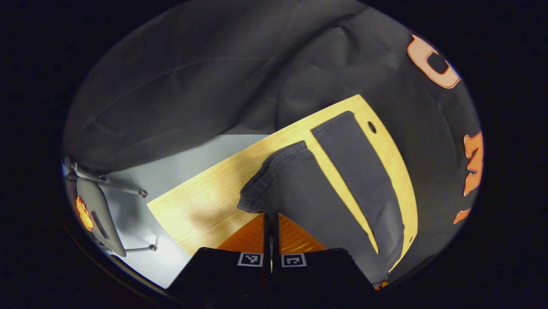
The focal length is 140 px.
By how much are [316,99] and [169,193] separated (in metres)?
0.814

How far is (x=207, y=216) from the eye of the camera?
16.2 centimetres

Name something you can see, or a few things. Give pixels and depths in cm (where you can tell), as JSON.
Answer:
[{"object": "cuff", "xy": [272, 164], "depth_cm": 20.9}, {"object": "dark grey jeans", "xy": [307, 189], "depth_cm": 21.6}, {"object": "chair", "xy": [98, 206]}]

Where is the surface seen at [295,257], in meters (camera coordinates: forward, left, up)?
(0.062, -0.013, -0.069)

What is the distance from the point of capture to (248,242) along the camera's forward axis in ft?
0.273

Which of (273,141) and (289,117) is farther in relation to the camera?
(289,117)

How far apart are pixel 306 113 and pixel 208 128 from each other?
0.616m

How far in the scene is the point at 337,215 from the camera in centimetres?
22.0

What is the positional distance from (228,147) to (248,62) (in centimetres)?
73.7

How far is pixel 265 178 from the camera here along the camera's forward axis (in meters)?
0.198

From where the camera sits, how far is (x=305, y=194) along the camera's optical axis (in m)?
0.211

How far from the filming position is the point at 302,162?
232 millimetres

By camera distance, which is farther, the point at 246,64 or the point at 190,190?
the point at 246,64

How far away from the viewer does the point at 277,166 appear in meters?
0.210

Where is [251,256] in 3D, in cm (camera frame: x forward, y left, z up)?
(6.2, 1.3, -6.9)

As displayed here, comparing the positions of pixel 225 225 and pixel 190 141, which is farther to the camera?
pixel 190 141

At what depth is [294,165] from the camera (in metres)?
0.223

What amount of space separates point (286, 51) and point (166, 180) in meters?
1.138
